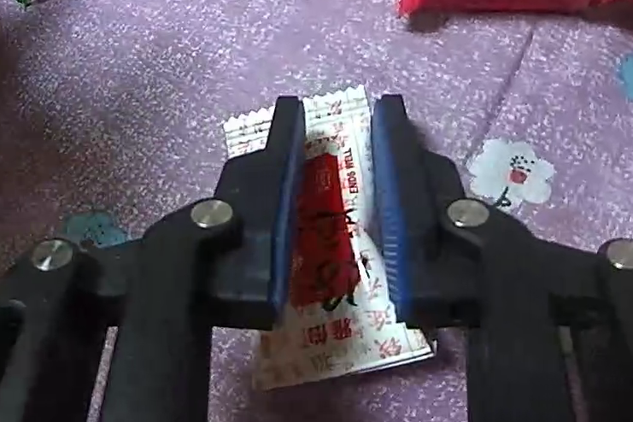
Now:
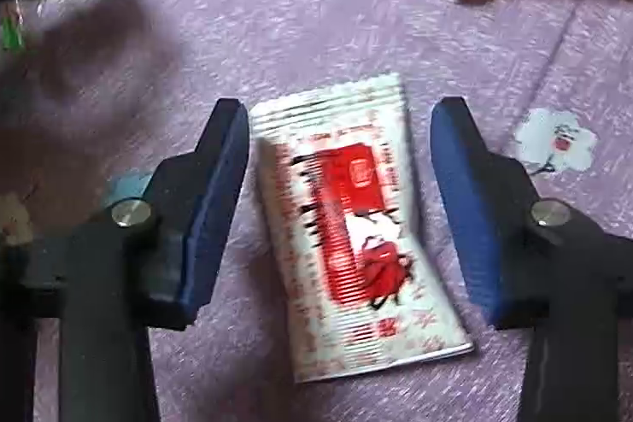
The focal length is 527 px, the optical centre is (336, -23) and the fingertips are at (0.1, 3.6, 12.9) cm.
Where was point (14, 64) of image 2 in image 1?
out of view
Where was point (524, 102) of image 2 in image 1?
[477, 134]
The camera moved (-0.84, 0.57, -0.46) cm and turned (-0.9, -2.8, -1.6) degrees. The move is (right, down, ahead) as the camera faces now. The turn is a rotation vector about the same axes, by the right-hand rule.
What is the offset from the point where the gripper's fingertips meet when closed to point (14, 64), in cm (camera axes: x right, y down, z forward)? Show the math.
In image 1: out of view, so can't triangulate
Estimated depth ~ 16.7 cm
Right of the camera ~ -11.9 cm
Down from the camera ~ 3.2 cm
Offset = (right, down, depth) - fingertips = (-11.9, 3.2, 16.7) - (0.1, 3.6, 12.9) = (-12.0, -0.4, 3.8) cm
Would closing now pinch that exact spot? no
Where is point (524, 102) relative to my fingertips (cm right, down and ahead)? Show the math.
In image 1: (477, 134)
Lens distortion: noticeable, but triangulation still works here
Without the rotation = (477, 134) rotated by (0.9, 2.8, 1.6) degrees = (500, 131)
Shift in y = 131 - 102 = 29 px
Pixels from centre = 131 - (-23) = 154 px
Depth = (focal length * move down - pixels from centre * move ahead) / shift = (527 * 0.57 - 154 * (-0.46)) / 29 = (300.39 - (-70.84)) / 29 = 371.23 / 29 = 12.8 cm
Right of the camera ~ 4.9 cm
Down from the camera ~ 3.3 cm
Offset = (right, down, depth) - fingertips = (4.9, 3.3, 12.8) - (0.1, 3.6, 12.9) = (4.8, -0.3, -0.1) cm
Would closing now pinch that exact spot? maybe
